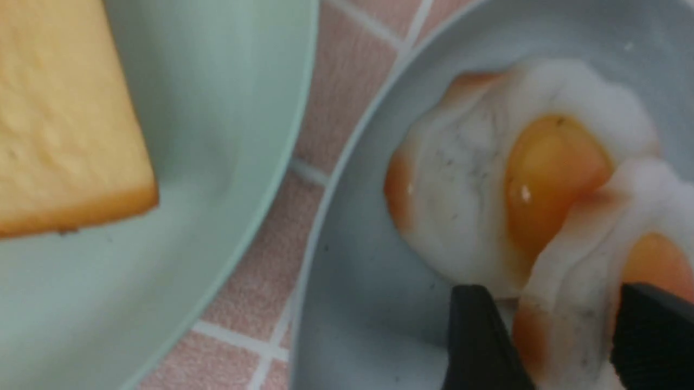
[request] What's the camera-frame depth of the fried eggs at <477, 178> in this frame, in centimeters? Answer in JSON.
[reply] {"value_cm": 12.3}
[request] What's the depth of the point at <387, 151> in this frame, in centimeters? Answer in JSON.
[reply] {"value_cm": 11.4}
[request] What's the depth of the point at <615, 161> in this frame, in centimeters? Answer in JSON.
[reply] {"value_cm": 14.1}
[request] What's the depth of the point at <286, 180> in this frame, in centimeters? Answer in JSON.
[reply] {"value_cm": 10.9}
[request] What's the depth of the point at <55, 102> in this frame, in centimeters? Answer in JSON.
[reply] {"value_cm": 7.3}
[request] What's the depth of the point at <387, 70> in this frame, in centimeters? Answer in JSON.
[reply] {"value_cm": 12.1}
